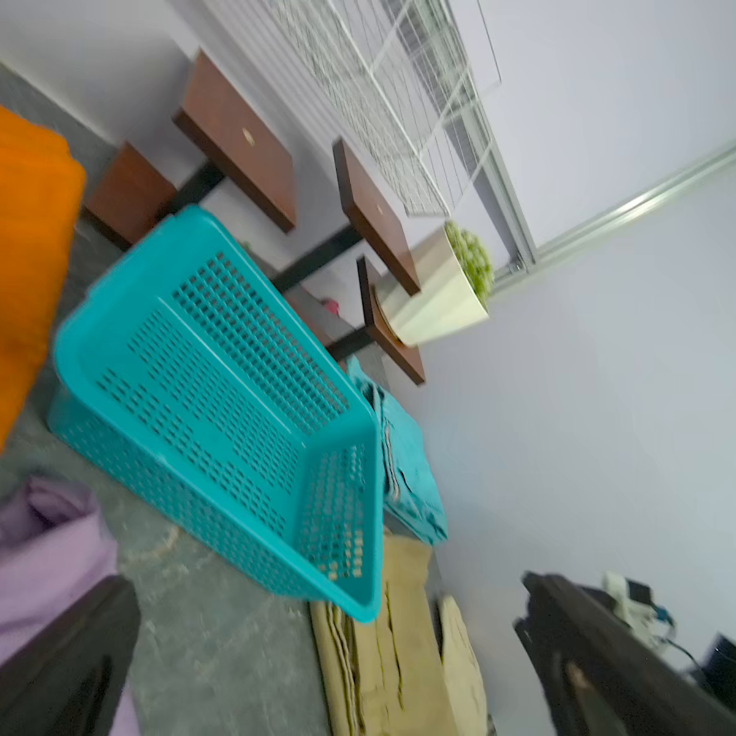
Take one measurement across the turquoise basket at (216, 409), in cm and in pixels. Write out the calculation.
Actual span ~ 25.3 cm
Edges: (179, 524), (315, 338)
Span in the image = sqrt((315 - 179)**2 + (524 - 338)**2) = 230 px
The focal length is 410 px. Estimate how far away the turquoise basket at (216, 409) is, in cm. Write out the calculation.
Distance from the camera = focal length * actual span / span in the image = 410 * 25.3 / 230 = 45.1 cm
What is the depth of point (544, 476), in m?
0.78
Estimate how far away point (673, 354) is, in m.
0.71
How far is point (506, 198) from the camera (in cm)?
72.9
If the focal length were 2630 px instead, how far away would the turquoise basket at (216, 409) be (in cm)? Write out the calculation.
Distance from the camera = focal length * actual span / span in the image = 2630 * 25.3 / 230 = 289.3 cm
